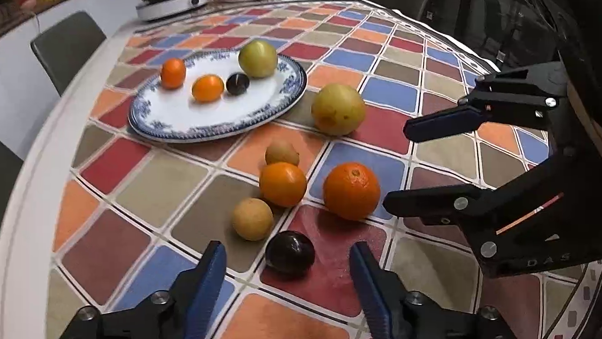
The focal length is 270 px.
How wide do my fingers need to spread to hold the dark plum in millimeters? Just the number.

29

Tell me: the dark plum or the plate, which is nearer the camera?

dark plum

